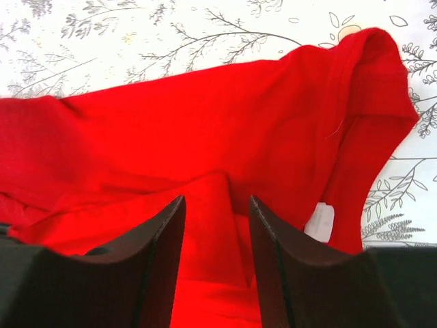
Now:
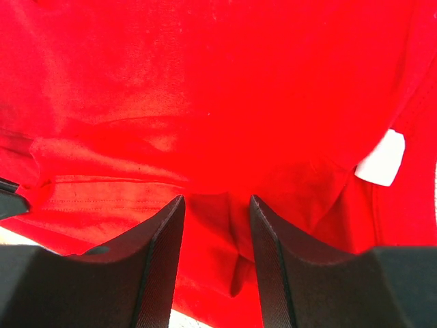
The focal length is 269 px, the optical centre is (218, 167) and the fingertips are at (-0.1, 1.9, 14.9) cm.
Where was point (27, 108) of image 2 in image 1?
[64, 176]
